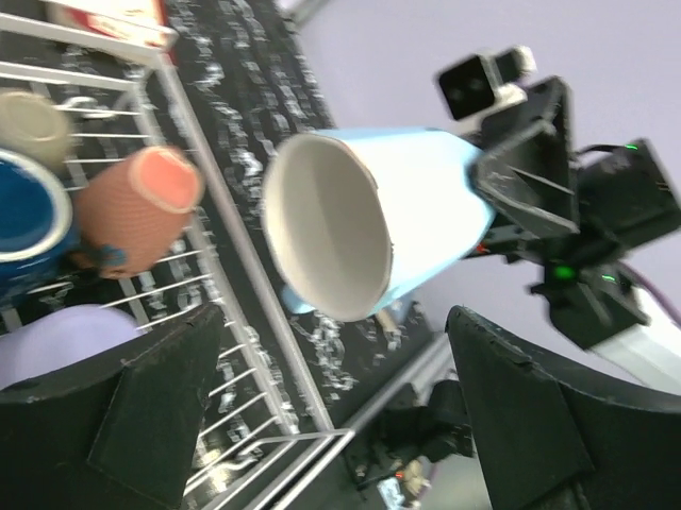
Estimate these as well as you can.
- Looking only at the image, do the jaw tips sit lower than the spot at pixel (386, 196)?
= Yep
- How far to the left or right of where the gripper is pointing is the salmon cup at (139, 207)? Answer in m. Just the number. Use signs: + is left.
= 0.138
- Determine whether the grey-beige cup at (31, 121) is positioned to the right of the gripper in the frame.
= Nope
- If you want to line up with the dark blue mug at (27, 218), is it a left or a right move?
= left
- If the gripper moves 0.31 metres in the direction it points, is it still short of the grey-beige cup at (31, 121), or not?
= Nope
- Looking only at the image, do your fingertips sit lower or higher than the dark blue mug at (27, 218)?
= Lower
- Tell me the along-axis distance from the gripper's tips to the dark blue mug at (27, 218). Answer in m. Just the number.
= 0.089
